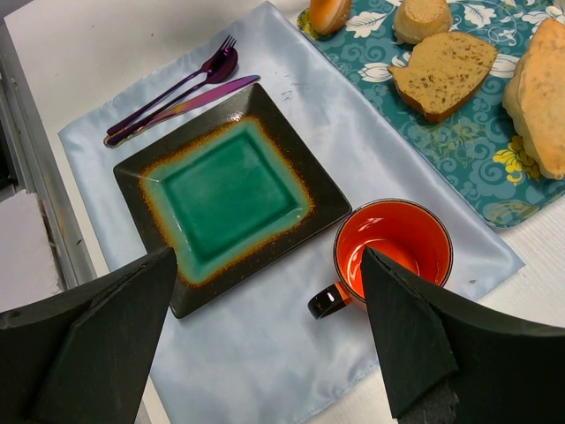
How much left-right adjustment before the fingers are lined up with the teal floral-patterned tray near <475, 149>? Right by 21.0 centimeters.
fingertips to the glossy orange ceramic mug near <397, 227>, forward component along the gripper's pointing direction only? 10.8 centimeters.
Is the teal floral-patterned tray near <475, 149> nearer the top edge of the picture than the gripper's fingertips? Yes.
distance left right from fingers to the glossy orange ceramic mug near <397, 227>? Right by 10.9 centimeters.
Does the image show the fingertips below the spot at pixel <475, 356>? No.
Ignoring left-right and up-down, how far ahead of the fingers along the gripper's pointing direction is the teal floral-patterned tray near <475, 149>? 20.6 centimeters.
